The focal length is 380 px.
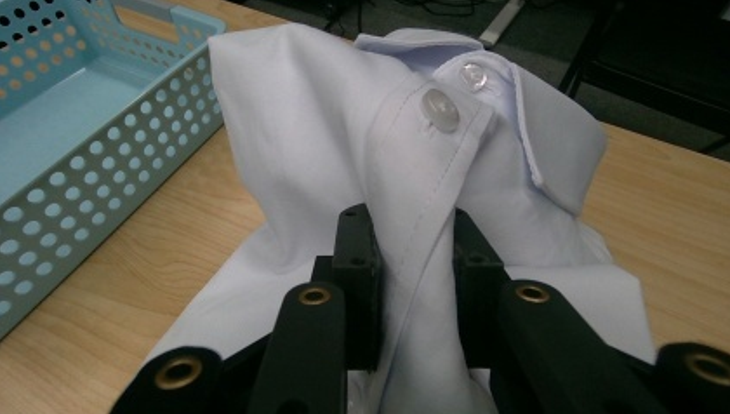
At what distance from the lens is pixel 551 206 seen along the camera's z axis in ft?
0.462

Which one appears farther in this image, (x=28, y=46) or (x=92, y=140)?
(x=28, y=46)

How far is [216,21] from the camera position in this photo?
0.316 meters

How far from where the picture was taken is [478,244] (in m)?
0.081

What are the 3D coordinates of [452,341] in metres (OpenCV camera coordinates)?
(0.017, 0.026, 0.073)

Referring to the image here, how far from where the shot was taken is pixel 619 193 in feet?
1.056

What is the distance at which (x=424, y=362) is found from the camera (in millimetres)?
72

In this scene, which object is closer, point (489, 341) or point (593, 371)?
point (593, 371)

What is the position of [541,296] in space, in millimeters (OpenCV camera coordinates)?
(32, 16, 69)

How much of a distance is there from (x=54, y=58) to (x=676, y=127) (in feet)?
5.595

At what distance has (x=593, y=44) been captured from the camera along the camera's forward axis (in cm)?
88.4

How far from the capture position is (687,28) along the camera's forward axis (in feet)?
3.002

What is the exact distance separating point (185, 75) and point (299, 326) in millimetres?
292

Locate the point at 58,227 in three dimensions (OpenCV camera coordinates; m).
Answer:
(-0.203, 0.013, 0.249)

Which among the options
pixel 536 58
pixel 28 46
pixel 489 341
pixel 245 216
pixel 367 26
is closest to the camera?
pixel 489 341

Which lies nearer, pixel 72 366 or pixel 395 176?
pixel 395 176

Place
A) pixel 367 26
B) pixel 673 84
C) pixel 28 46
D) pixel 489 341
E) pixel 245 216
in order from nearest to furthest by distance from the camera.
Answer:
pixel 489 341 < pixel 245 216 < pixel 28 46 < pixel 673 84 < pixel 367 26

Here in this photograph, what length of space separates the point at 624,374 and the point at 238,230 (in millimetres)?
281

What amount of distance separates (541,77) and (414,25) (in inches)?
23.42

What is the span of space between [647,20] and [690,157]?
83.2 cm

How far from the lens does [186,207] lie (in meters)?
0.310

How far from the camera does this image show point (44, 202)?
0.233 meters

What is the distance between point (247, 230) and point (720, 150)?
158.5cm
